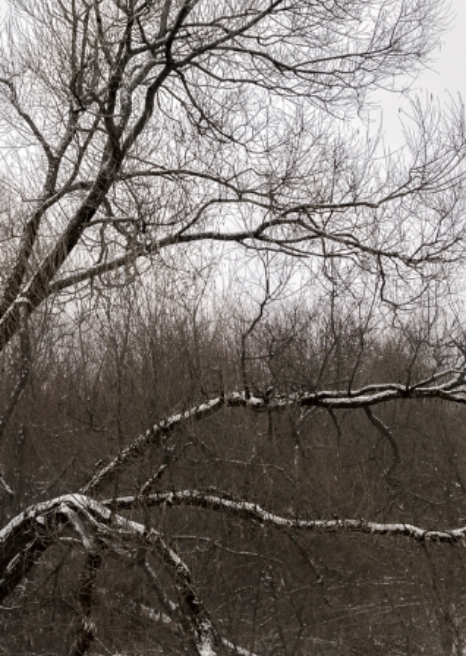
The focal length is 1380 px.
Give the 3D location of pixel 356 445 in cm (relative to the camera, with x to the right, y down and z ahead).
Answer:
(188, 180, 2115)

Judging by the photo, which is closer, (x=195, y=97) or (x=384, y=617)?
(x=195, y=97)

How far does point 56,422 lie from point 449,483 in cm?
553

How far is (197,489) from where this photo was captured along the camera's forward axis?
13.3 m

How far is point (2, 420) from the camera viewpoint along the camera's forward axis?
15.4 m

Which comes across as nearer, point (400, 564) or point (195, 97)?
point (195, 97)

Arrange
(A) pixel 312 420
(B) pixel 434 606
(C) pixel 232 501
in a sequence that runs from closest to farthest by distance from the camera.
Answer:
1. (C) pixel 232 501
2. (B) pixel 434 606
3. (A) pixel 312 420

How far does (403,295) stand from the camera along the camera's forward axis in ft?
48.1

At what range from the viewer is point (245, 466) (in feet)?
51.7

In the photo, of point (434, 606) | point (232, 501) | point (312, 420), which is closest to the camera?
point (232, 501)

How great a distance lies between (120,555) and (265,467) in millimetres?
2896

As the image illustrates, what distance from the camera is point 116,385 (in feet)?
61.7

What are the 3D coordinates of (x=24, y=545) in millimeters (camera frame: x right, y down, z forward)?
(-2003, 2092, 13085)

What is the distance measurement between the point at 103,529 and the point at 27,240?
3429mm

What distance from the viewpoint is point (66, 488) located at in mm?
17117

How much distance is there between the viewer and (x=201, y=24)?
13.3m

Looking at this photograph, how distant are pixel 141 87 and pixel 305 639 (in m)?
6.68

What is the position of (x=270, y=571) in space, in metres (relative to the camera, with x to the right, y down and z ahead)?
(0.40, 2.59, 14.63)

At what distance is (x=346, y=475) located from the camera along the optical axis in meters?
19.0

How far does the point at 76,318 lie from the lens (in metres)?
16.4

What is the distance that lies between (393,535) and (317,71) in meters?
4.65

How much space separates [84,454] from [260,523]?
5.67 m

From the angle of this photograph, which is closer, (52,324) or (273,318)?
(52,324)
